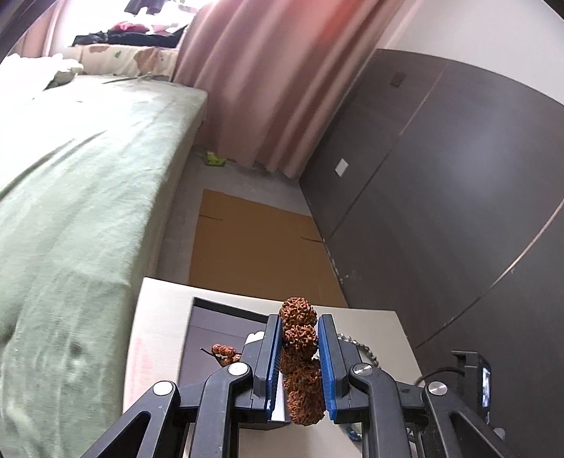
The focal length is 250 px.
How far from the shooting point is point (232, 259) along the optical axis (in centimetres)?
96.6

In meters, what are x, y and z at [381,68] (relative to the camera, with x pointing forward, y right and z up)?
(1.141, 0.552, 0.963)

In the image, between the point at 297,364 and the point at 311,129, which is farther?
the point at 311,129

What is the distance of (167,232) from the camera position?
3.044 ft

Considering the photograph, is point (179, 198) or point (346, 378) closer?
point (346, 378)

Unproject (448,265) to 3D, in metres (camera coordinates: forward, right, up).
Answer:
(0.634, 0.511, -0.101)

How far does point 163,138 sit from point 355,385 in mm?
704

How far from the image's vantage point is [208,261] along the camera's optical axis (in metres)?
0.907

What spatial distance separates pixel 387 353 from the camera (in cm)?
33.3

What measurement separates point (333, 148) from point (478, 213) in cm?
102.2

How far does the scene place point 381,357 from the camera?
324 mm

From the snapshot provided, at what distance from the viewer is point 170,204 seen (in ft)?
2.519

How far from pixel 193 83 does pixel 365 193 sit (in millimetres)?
1156

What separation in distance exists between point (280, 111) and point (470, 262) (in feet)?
4.136

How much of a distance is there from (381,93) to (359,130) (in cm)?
25.8

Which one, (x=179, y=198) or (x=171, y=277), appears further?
(x=179, y=198)

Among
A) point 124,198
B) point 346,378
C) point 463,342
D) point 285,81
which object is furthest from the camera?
point 285,81

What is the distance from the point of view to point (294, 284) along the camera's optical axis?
99.6cm

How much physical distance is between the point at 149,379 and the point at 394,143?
3.748 ft

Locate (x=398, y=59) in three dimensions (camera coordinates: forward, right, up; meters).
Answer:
(1.016, 0.609, 0.961)

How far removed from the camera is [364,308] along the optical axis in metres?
0.922

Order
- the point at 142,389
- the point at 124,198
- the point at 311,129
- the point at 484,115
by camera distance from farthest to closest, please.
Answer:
1. the point at 311,129
2. the point at 484,115
3. the point at 124,198
4. the point at 142,389

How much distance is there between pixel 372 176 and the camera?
1072 millimetres
